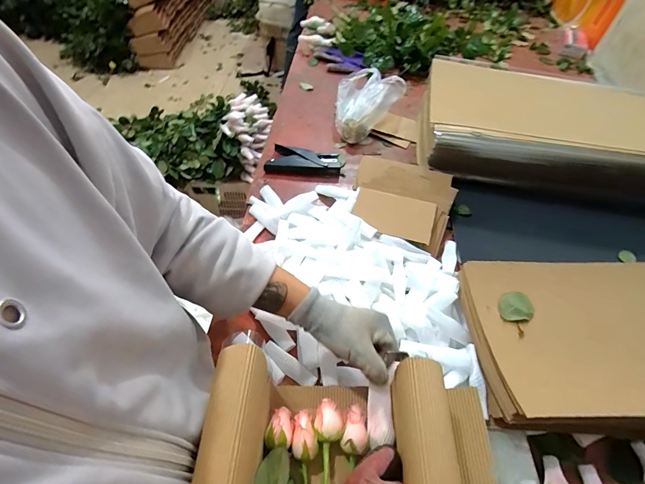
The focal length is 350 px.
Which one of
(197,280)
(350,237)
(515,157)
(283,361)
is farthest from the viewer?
(515,157)

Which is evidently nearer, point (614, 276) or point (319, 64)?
point (614, 276)

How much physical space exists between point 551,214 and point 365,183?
36.4 cm

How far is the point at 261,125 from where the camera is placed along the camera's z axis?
1.374 meters

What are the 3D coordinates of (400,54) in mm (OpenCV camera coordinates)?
(232, -556, 1027)

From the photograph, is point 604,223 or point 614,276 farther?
point 604,223

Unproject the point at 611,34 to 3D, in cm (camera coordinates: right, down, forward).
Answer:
(94.8, -68.1, 113.8)

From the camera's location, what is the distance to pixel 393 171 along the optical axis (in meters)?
0.670

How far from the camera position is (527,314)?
464 mm

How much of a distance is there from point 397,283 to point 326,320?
0.198 metres

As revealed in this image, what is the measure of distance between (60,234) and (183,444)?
198 mm

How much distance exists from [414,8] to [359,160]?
653mm

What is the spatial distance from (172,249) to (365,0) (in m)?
1.451

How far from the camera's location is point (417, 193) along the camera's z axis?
0.644 meters

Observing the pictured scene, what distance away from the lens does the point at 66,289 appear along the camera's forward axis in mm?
192

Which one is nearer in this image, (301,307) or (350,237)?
(301,307)

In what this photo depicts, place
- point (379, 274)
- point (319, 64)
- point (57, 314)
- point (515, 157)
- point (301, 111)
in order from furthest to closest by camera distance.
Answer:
point (319, 64), point (301, 111), point (515, 157), point (379, 274), point (57, 314)

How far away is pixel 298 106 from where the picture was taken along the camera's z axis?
903 millimetres

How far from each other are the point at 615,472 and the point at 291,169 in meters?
0.688

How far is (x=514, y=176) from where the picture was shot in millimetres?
697

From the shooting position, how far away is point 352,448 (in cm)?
35.5

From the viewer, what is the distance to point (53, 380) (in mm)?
178

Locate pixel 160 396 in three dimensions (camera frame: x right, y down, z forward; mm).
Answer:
(-130, 124, 279)
